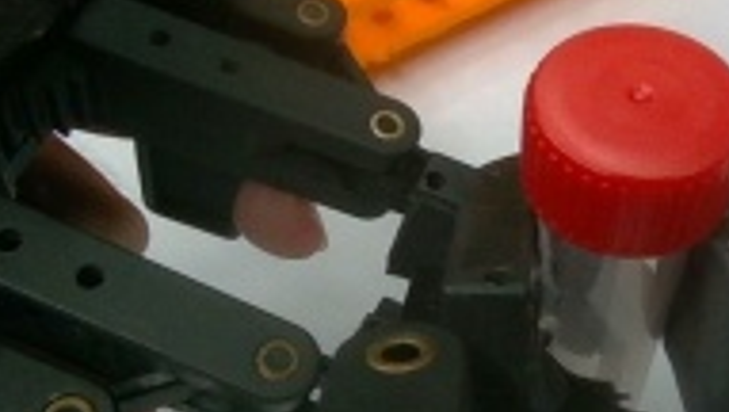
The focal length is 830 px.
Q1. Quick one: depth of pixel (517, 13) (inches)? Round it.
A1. 14 inches

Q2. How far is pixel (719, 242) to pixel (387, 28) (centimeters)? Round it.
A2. 26 centimeters

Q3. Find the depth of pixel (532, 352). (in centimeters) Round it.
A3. 8 centimeters

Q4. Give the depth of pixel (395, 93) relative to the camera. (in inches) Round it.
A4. 13 inches

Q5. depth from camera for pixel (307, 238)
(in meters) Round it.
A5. 0.18 meters

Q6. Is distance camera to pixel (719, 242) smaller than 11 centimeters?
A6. yes

